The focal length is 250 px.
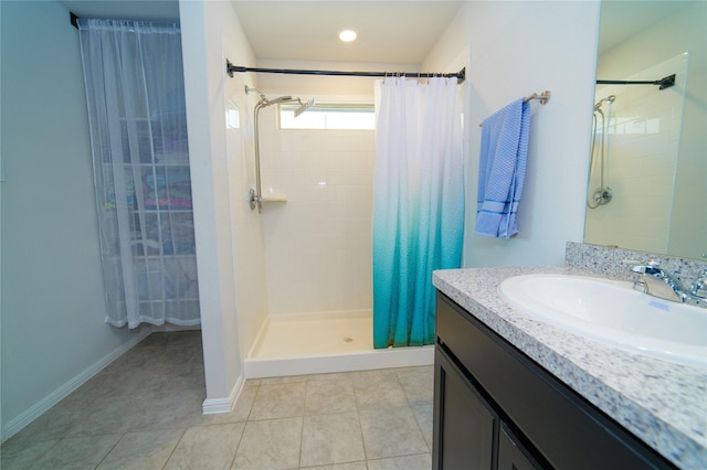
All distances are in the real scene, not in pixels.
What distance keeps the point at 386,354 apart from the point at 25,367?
6.53 feet

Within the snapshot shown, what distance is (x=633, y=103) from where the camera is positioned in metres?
0.79

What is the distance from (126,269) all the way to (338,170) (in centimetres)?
182

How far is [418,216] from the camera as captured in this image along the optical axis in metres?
1.73

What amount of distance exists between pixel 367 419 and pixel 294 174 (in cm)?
199

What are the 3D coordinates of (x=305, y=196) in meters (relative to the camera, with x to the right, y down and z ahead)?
(-0.46, -0.37, 2.44)

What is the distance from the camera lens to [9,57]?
1.27 m

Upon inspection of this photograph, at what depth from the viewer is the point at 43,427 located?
4.25 ft

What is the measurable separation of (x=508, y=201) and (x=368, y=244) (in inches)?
58.9

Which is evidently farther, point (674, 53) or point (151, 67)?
point (151, 67)

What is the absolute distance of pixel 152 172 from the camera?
1.78 m

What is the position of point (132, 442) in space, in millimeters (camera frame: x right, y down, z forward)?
(-1070, 1006, 1219)

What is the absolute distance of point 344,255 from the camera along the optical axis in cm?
253

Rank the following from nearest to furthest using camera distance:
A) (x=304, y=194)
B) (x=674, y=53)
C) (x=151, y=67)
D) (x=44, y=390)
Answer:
1. (x=674, y=53)
2. (x=44, y=390)
3. (x=151, y=67)
4. (x=304, y=194)

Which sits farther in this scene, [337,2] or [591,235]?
[337,2]

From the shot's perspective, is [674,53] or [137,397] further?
[137,397]

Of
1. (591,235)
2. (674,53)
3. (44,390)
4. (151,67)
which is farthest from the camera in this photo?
(151,67)

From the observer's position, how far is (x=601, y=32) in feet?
2.77

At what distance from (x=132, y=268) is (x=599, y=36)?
2.77 metres

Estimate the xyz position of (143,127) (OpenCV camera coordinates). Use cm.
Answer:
(-147, -75, 176)

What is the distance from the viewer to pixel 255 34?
1.93 m

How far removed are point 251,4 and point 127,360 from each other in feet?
8.74

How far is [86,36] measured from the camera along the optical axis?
167 cm
